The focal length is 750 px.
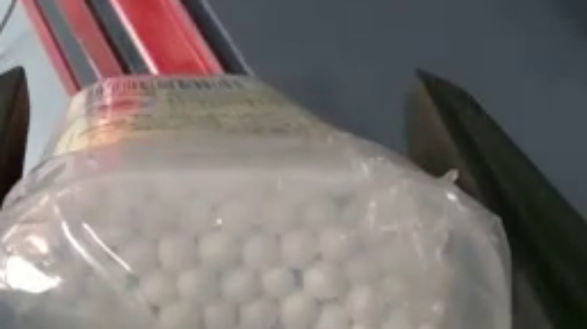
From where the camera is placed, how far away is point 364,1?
334 mm

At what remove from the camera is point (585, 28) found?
0.33 meters

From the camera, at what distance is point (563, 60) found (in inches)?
12.83

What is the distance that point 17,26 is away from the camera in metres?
1.39

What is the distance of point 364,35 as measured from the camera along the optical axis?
12.88 inches

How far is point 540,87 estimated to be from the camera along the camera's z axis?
32.1 centimetres

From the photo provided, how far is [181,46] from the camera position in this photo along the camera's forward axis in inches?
12.82
